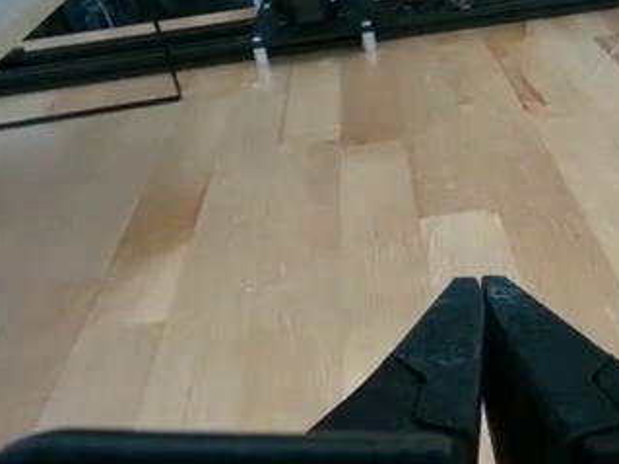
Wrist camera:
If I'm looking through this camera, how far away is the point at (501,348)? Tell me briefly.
The point at (501,348) lies at roughly 8.2cm from the camera.

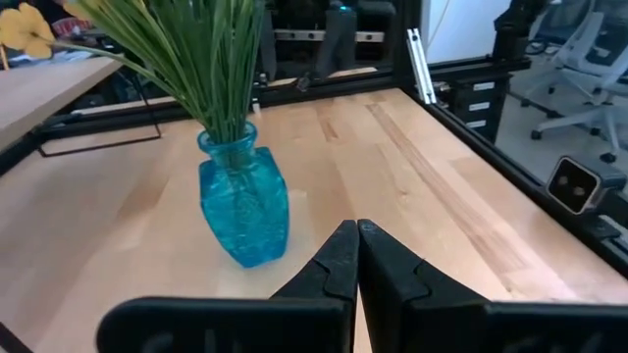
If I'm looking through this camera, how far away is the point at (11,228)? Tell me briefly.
The point at (11,228) lies at roughly 38.7cm from the camera.

